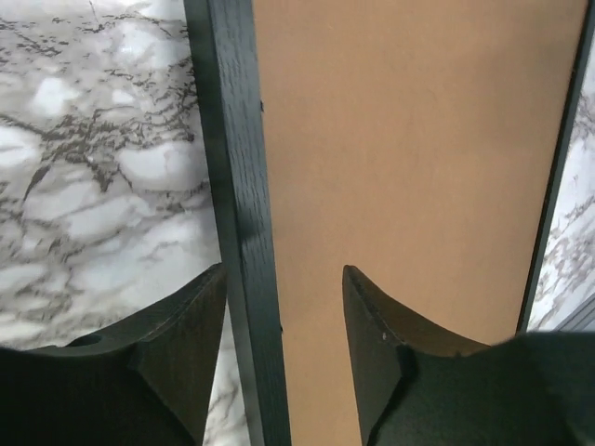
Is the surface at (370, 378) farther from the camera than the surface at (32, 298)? no
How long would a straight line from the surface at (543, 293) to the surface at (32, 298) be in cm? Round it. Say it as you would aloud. fifty-six centimetres
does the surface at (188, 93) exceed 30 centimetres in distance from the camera no
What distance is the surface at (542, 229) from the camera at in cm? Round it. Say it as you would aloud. thirty-seven centimetres
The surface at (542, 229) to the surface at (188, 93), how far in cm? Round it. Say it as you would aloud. thirty-seven centimetres
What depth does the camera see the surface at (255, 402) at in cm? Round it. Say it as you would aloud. twenty-one centimetres
